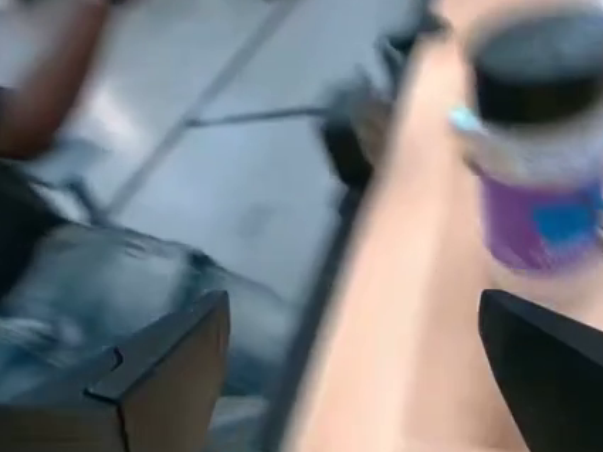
**Question:** Compare the depth of the blurred purple-labelled jar @ column 544, row 142 and the spot at column 575, row 417. Which is farther?
**Answer:** The blurred purple-labelled jar @ column 544, row 142 is further.

**Question:** Range to the spot at column 508, row 319? Round it.
**Answer:** Maybe 0.09 m.

**Question:** closer one? the spot at column 528, row 88 / the spot at column 451, row 284
**Answer:** The spot at column 528, row 88 is in front.

**Question:** Is the separation between the spot at column 305, row 435 and the camera under 0.1 m?
**Answer:** no

**Question:** For this image, determine the depth of the spot at column 280, row 417. Round it.
**Answer:** It's 0.20 m away.

**Question:** How far is the spot at column 372, row 439 from me, looking through this camera? Round it.
**Answer:** Roughly 0.18 m.

